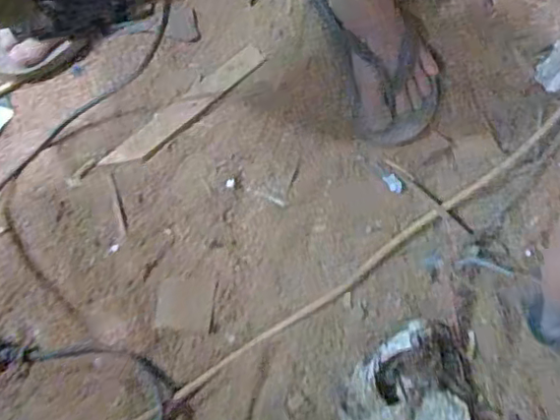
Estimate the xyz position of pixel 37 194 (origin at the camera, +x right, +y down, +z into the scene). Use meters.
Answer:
(-0.285, -0.019, 0.701)

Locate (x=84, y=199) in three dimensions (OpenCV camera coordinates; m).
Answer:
(-0.228, -0.013, 0.695)

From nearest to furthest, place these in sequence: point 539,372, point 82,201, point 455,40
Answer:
point 539,372
point 82,201
point 455,40

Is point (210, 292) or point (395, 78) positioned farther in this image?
point (395, 78)

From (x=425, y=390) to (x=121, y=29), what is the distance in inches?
22.22

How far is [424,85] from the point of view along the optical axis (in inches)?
28.61

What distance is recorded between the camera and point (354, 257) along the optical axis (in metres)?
0.672

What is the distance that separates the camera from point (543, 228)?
2.218ft

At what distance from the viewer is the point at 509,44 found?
761 mm

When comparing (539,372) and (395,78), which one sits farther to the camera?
(395,78)

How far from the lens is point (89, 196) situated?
0.697m

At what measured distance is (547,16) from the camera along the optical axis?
2.509 ft

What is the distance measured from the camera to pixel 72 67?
0.755 metres

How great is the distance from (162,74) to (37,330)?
340 millimetres

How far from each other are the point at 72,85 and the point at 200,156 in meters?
0.195

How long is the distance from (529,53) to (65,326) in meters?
0.643

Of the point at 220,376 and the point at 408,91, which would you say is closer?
the point at 220,376

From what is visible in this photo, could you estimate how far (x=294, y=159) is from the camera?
2.342 feet

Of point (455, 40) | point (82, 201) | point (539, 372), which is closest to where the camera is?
point (539, 372)

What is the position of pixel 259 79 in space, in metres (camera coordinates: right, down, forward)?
(-0.026, -0.167, 0.755)

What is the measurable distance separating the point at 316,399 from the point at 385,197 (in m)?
0.237

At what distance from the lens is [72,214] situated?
68.9 cm

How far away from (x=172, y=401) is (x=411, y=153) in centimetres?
38.6
